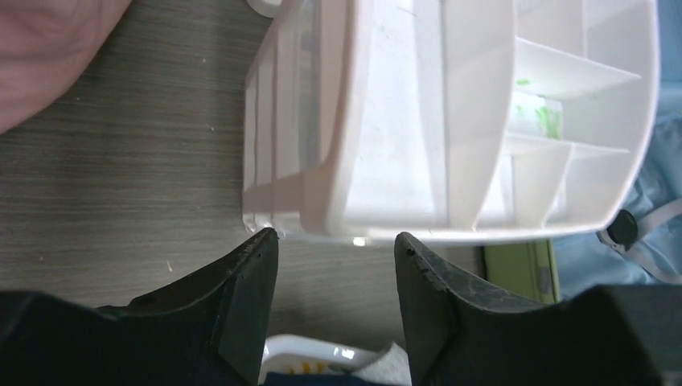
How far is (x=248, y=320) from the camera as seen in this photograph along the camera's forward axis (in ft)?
0.328

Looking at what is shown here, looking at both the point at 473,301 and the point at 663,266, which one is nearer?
the point at 473,301

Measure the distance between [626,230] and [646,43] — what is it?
0.495 m

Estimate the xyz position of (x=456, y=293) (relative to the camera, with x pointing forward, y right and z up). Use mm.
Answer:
(77, 26, -22)

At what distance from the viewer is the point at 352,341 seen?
16.31 inches

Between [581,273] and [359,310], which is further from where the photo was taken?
[581,273]

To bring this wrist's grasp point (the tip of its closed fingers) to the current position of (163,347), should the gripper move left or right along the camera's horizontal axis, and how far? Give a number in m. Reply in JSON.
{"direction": "left", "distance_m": 0.025}

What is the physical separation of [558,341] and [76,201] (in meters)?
0.380

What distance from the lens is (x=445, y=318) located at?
0.075m

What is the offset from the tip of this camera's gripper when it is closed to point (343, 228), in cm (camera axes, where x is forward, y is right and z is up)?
(2.0, 0.4, 0.2)

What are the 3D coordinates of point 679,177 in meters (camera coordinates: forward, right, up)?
(0.586, 0.578, 0.031)

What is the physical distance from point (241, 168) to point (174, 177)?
0.220 ft

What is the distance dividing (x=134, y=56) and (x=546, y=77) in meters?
0.363

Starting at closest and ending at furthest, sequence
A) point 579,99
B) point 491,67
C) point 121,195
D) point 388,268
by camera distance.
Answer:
point 491,67 → point 579,99 → point 121,195 → point 388,268

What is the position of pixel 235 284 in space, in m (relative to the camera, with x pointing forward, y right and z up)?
(0.088, -0.027, -0.023)

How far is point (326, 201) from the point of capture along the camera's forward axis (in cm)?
16.0

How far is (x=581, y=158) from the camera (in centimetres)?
26.0

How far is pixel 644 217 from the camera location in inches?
23.86

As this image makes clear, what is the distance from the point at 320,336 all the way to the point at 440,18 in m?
0.339

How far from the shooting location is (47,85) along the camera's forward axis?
19.2cm

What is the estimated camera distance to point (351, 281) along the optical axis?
1.373ft

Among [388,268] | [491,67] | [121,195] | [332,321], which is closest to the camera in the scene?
[491,67]

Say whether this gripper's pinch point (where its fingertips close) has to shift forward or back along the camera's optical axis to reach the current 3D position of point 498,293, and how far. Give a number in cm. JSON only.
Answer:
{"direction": "back", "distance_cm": 7.0}

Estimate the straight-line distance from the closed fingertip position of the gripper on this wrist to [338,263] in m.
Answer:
0.271

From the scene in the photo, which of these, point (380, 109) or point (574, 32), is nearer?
point (380, 109)

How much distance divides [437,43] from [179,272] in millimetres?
307

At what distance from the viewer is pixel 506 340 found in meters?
0.050
